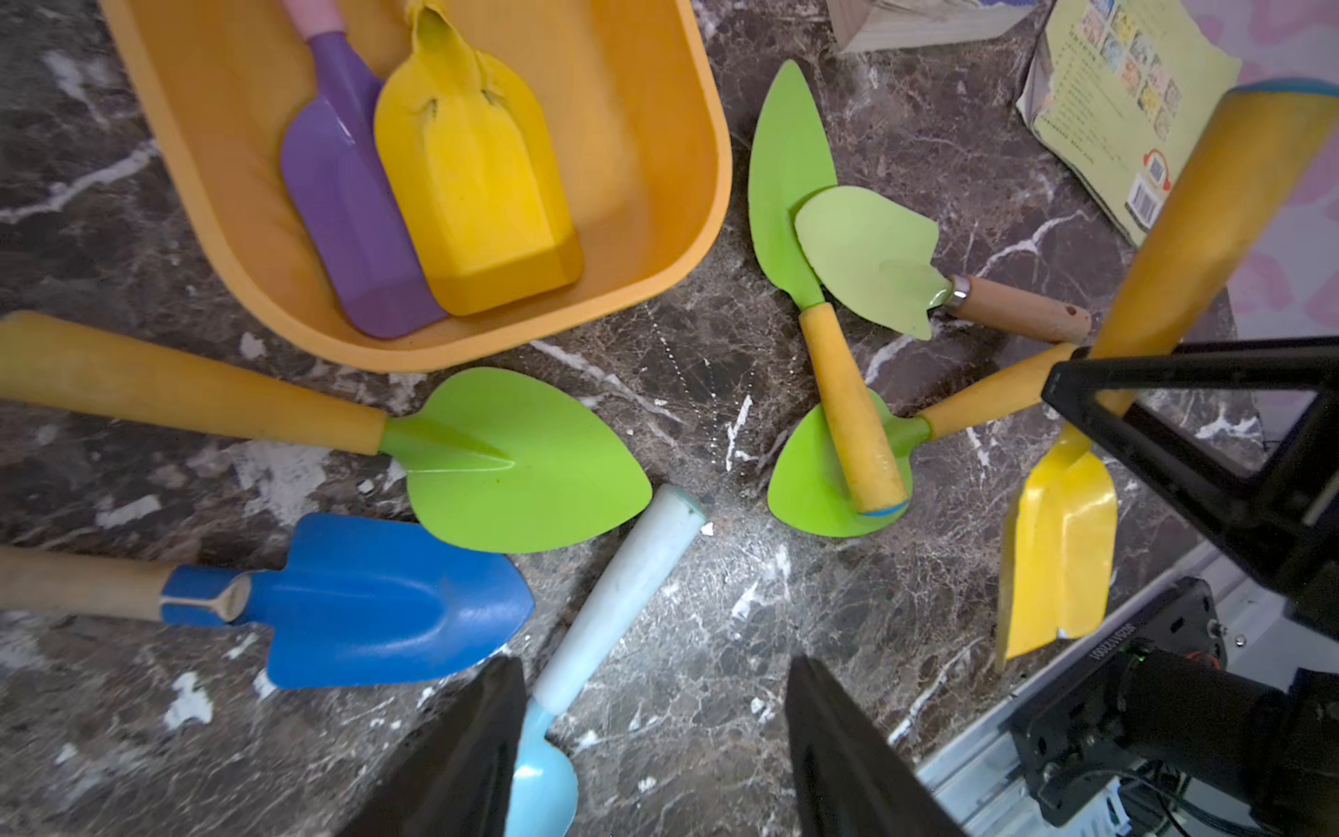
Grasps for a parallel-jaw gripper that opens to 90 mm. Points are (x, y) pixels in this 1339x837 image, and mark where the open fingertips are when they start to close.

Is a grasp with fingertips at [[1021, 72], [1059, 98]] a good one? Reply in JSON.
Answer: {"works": true}

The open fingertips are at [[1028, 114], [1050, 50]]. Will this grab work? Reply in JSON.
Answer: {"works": false, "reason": "slips"}

